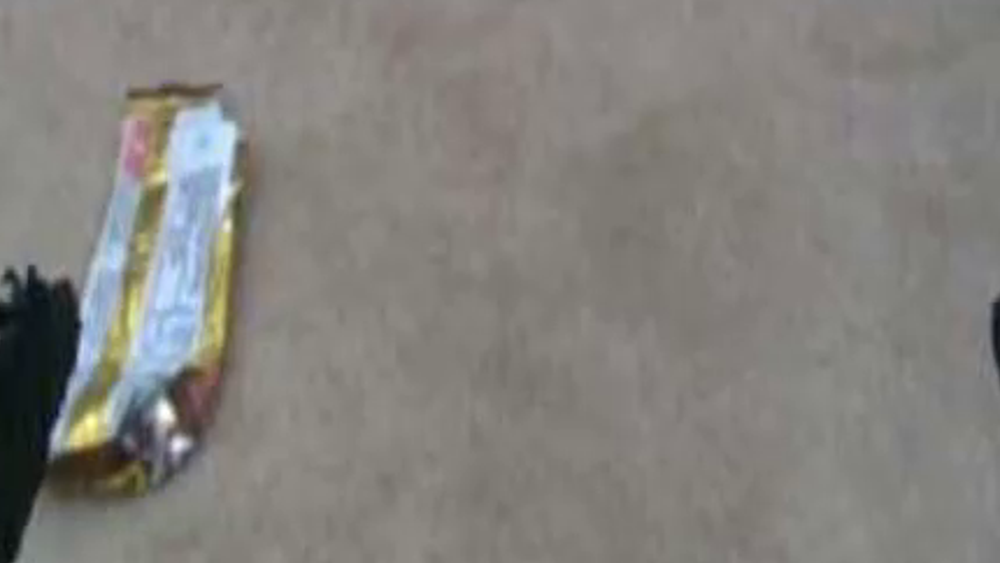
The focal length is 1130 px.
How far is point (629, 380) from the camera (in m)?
0.459
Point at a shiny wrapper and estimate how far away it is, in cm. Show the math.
Pixel: (140, 398)
Edge pixels: (118, 495), (204, 90)
Size in the image = sqrt((204 - 118)^2 + (495 - 90)^2) = 414 px
True size: about 18.1 cm
Distance from the camera = focal length * true size / size in the image = 1130 * 18.1 / 414 = 49.4 cm
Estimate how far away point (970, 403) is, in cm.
43.7
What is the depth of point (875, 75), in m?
0.541
